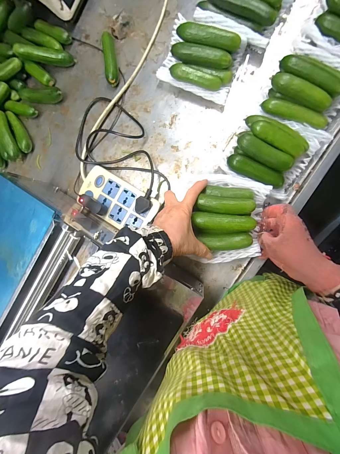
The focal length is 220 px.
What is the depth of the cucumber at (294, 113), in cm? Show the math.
Opposite edges: (261, 103), (327, 125)
Real size ≈ 12.8 cm
Apparent size = √((327 - 261)² + (125 - 103)²) = 70 px
Depth = focal length · real size / apparent size = 220 · 12.8 / 70 = 40.2 cm
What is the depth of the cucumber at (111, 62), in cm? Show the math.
Opposite edges: (105, 30), (113, 87)
Real size ≈ 12.8 cm
Apparent size = √((113 - 105)² + (87 - 30)²) = 58 px
Depth = focal length · real size / apparent size = 220 · 12.8 / 58 = 48.6 cm
